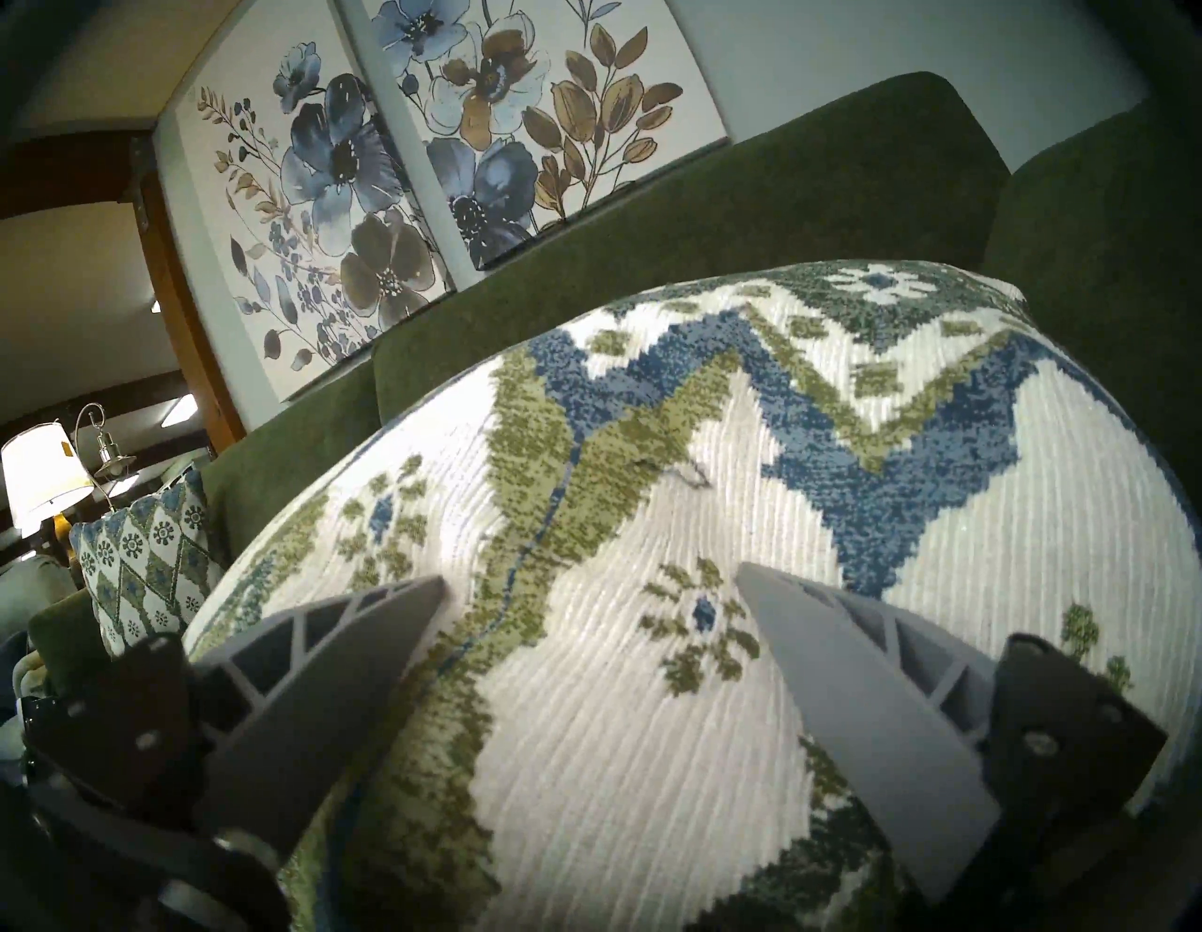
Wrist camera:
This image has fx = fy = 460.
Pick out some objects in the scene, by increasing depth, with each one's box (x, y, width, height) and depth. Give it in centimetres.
- floral canvas painting: [363, 0, 362, 269]; 87.9 cm
- floral canvas painting: [177, 0, 273, 398]; 116.0 cm

